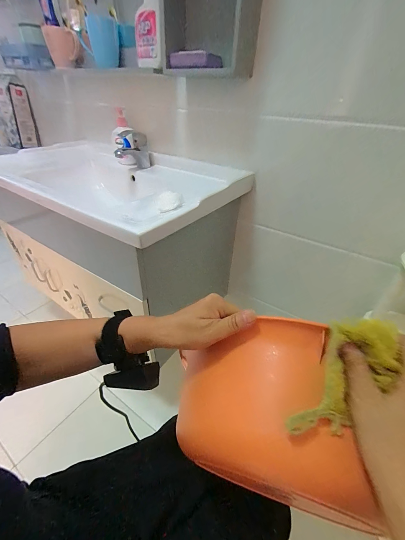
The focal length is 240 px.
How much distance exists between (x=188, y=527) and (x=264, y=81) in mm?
1004

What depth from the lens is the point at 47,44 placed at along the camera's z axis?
0.873 m

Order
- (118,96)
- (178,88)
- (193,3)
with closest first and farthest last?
1. (193,3)
2. (178,88)
3. (118,96)

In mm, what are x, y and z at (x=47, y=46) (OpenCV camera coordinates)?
(-586, -843, 886)

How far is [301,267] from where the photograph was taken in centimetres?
76.2

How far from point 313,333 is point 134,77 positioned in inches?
34.45

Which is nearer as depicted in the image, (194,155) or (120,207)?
(120,207)

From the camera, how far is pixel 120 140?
82.2 cm

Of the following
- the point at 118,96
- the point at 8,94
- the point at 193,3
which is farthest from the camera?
the point at 8,94

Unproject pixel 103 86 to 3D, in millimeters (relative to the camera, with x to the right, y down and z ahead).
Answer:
(-348, -642, 823)

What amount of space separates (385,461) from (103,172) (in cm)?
106.2

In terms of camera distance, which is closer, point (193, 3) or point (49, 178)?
point (193, 3)

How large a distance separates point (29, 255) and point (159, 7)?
82.5cm

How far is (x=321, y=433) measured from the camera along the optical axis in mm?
195

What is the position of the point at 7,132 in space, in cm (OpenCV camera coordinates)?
(-102.7, -72.2, 123.9)

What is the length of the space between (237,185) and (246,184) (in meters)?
0.029

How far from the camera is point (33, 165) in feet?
2.795

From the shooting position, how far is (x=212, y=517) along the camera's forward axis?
0.364m

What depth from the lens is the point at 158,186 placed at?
858mm

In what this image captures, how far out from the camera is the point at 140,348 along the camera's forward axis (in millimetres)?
285

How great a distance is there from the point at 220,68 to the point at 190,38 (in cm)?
12.5

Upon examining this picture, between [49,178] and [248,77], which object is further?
[49,178]

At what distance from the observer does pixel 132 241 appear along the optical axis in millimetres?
421
